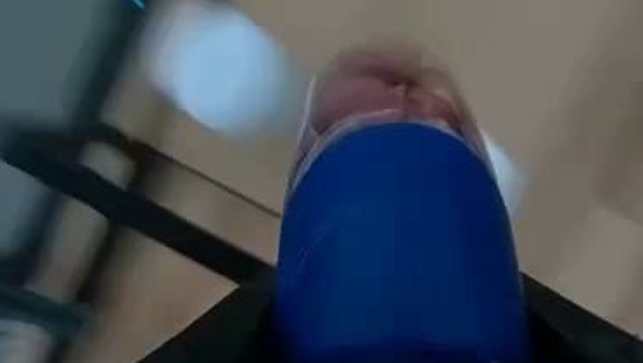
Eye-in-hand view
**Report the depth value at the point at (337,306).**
Maybe 7.7 centimetres.

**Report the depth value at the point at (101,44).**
Maybe 35.7 centimetres.

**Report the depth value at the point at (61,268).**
Maybe 37.3 centimetres.

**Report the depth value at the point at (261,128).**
Maybe 31.8 centimetres.

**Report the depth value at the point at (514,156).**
Maybe 30.0 centimetres.

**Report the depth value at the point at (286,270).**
Maybe 8.7 centimetres.

